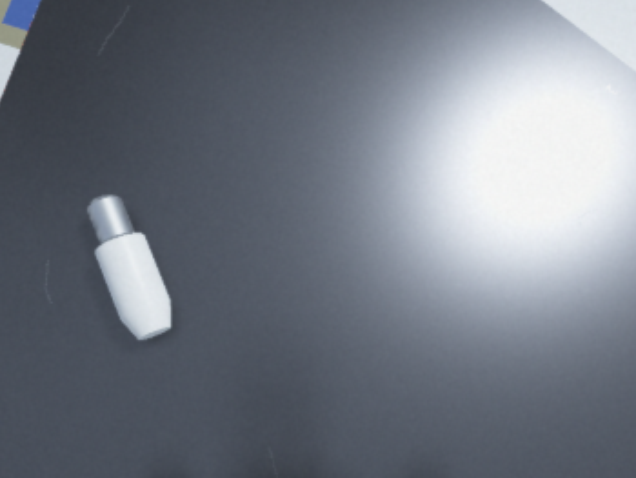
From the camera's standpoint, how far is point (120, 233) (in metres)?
0.182

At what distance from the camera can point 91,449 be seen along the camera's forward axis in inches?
7.08

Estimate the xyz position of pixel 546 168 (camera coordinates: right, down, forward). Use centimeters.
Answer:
(7.2, -2.2, 20.6)

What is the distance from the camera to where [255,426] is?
0.184 metres

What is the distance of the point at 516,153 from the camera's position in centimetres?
20.6

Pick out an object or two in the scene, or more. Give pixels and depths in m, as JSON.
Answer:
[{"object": "plug", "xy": [129, 269], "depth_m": 0.177}]

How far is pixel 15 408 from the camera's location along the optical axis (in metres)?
0.181

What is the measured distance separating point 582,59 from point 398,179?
0.242 feet

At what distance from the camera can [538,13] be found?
0.713ft

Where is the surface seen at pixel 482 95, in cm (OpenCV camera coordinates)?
(5.2, -4.5, 21.0)

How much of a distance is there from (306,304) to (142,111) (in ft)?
0.254

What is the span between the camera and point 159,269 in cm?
19.2

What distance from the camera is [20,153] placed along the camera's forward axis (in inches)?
7.75
